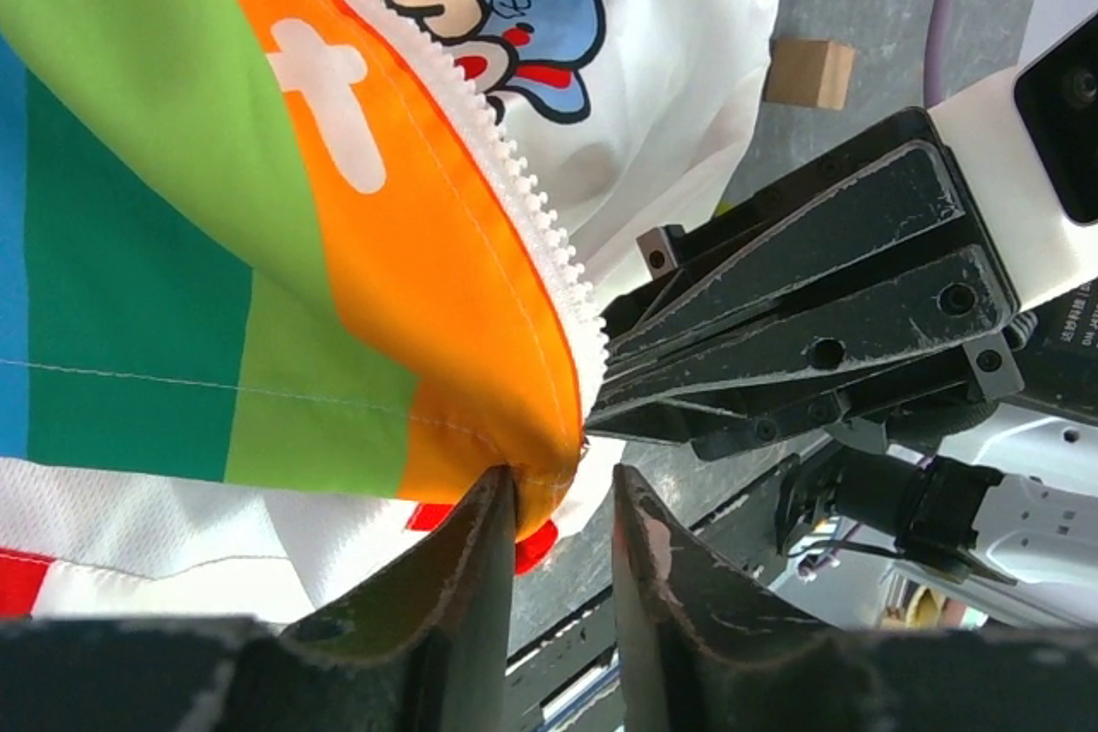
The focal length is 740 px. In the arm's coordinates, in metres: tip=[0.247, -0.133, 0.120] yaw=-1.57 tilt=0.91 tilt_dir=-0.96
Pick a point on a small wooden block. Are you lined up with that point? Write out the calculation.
Small wooden block: at (809, 71)
Spot straight below the gripper: (465, 429)
Error right in the image ≈ 0.264 m
Error up in the image ≈ 0.071 m
Image right, in the arm's axes = (cos(yaw), sin(yaw)) = (cos(-1.57), sin(-1.57)) = (0.001, -1.000)
Image up, in the arm's axes = (-sin(yaw), cos(yaw)) = (1.000, 0.001)
Move = error right × image right + error up × image up = 0.264 × (0.001, -1.000) + 0.071 × (1.000, 0.001) = (0.071, -0.264) m
Target = tip + move = (0.247, -0.133) + (0.071, -0.264) = (0.318, -0.397) m
Distance to move = √(0.071² + (-0.264)²) = 0.273 m
Lined up (within 0.02 m)? 0.273 ≥ 0.02, so no
